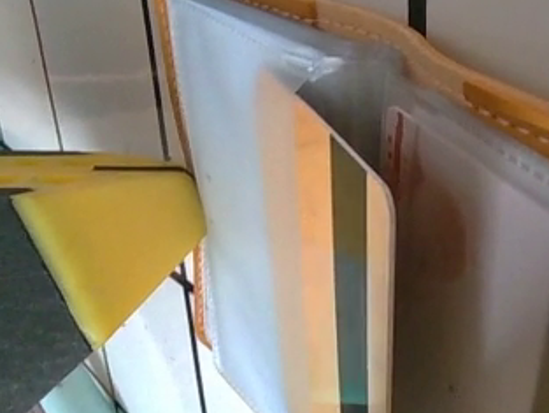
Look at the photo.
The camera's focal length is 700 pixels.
What's the depth of pixel 186,371 in this frame?
approx. 23.4 cm
I'd like to know which is nearer the camera: pixel 71,227 or pixel 511,144.
pixel 511,144
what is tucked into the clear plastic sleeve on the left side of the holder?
a card with a dark stripe
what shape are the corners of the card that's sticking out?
the corner you can see is rounded.
Is pixel 523,81 in excess of 20 cm from the lens? Answer yes or no.
no
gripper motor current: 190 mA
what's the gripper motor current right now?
the gripper motor current is 190 mA.
I'm trying to tell which is farther from the camera, the striped card located at 339,287 or pixel 34,94.
pixel 34,94
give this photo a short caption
yellow gripper finger beside an open card wallet
